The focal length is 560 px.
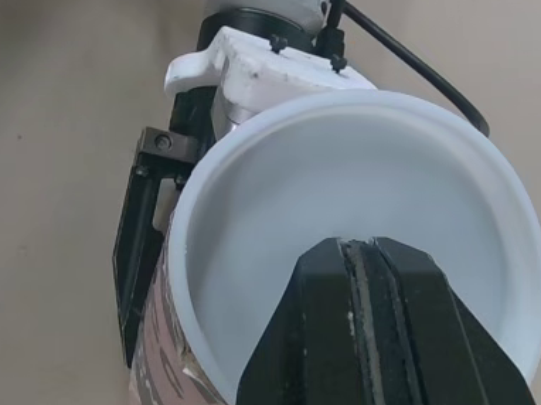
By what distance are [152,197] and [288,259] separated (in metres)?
0.11

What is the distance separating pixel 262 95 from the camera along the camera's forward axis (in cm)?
14.6

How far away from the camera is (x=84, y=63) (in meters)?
0.25

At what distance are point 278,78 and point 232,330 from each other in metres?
0.07

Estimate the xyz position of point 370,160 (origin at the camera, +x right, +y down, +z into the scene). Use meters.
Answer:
(0.019, -0.008, 0.104)

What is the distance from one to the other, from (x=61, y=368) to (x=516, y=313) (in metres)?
0.16

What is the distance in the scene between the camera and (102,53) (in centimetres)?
25.0

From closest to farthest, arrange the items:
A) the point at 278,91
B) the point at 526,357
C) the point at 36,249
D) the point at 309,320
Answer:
the point at 309,320 < the point at 526,357 < the point at 278,91 < the point at 36,249

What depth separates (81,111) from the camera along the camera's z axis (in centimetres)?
23.9

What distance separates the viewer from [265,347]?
6.9cm

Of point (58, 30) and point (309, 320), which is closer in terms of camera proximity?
point (309, 320)

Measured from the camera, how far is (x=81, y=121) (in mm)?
238

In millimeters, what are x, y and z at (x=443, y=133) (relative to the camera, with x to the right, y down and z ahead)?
(33, -13, 103)

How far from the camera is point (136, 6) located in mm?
261

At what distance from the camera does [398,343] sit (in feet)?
0.21

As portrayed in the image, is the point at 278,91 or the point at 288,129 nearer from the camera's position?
the point at 288,129

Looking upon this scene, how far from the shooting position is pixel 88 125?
0.782ft

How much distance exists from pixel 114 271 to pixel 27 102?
85 mm

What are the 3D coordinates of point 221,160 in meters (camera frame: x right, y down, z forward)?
(-0.008, -0.007, 0.095)

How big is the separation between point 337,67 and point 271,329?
0.378 ft

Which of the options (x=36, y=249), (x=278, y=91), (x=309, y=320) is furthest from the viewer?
(x=36, y=249)

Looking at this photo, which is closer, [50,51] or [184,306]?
[184,306]
